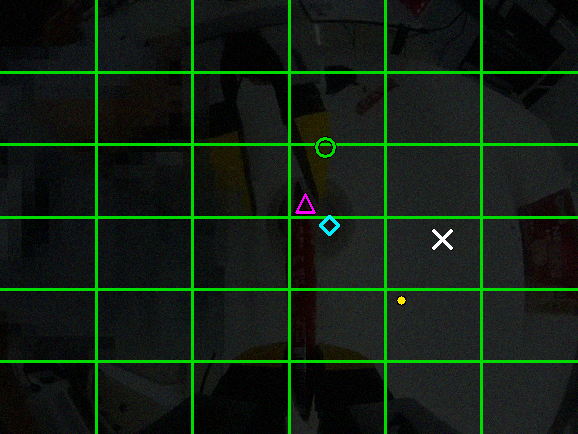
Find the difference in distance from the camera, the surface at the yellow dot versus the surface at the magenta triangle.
0.163 m
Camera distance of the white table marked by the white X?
0.324 m
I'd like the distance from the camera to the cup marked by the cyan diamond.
0.172 m
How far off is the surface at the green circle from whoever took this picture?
0.121 m
